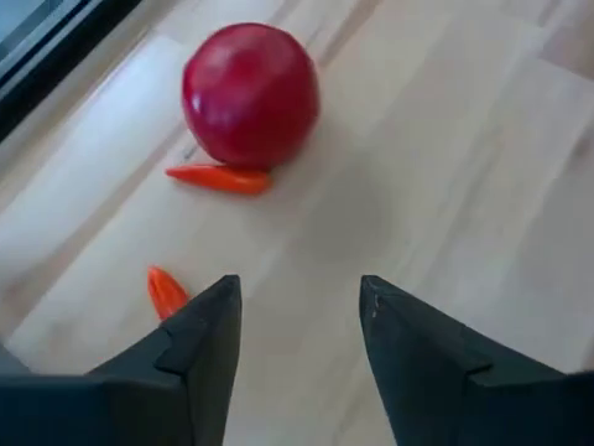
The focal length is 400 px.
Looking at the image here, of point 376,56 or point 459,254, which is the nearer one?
point 459,254

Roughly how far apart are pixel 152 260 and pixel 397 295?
14.6 centimetres

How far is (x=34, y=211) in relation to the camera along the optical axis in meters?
0.215

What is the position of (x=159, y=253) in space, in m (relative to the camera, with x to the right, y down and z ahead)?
(-0.072, 0.016, 0.203)

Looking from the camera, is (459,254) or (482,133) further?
(482,133)

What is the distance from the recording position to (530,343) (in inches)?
7.10

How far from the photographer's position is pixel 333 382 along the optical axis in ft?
0.584

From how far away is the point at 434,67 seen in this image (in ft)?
0.769

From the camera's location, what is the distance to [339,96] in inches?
9.09

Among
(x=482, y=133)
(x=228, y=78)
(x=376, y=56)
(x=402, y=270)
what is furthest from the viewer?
(x=376, y=56)

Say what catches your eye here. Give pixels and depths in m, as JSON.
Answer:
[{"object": "thin orange carrot", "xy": [219, 180], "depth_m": 0.206}, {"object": "red tomato", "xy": [250, 92], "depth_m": 0.170}]

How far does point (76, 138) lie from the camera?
23.1 centimetres

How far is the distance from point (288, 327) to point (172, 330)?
12.2cm

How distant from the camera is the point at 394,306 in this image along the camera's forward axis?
0.282 ft

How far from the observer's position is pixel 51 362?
0.611ft

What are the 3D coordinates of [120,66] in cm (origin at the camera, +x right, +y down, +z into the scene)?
(-11.2, -10.0, 24.8)

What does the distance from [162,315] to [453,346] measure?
14.8 cm

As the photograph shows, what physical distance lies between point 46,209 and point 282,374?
15.8 cm
